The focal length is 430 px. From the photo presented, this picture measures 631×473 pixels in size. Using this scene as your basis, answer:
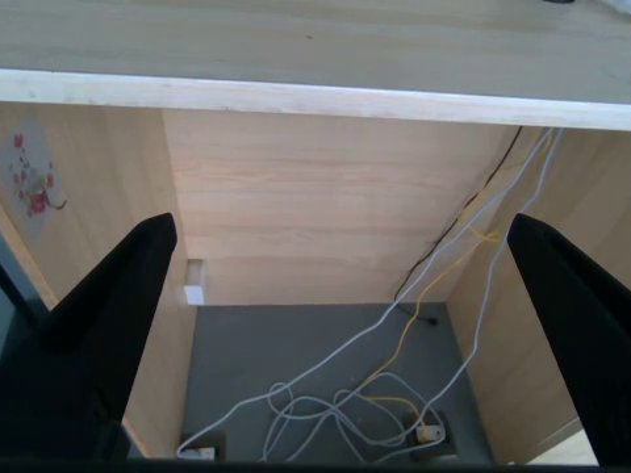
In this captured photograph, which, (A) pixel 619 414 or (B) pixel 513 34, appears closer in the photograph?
(A) pixel 619 414

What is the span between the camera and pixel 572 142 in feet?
2.665

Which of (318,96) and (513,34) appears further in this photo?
(513,34)

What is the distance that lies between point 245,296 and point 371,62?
1006 mm

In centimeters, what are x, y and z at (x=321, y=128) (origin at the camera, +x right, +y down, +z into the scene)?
(1.3, -20.3, 83.6)

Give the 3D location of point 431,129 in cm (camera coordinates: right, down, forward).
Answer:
(22.6, -20.6, 85.9)

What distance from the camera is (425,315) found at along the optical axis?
4.163 ft

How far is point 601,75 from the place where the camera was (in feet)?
0.916

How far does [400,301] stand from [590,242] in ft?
1.914

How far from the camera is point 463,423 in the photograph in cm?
109.1

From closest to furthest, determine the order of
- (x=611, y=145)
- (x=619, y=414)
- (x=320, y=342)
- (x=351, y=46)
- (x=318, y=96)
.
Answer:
1. (x=619, y=414)
2. (x=318, y=96)
3. (x=351, y=46)
4. (x=611, y=145)
5. (x=320, y=342)

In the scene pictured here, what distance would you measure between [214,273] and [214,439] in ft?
1.269

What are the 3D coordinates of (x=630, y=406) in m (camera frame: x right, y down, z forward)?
(0.060, 0.032, 0.083)

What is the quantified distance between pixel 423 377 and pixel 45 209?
101.3cm

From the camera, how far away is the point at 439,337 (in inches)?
48.44

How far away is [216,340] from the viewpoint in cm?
115.2

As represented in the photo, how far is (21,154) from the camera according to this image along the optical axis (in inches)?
12.99

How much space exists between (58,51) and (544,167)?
87.2cm

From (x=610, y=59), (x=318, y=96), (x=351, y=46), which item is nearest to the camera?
(x=318, y=96)

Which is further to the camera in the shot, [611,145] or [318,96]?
[611,145]

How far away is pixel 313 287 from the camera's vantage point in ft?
3.942

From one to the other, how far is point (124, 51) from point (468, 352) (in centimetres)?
113.8

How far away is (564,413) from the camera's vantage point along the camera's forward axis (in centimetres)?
83.0
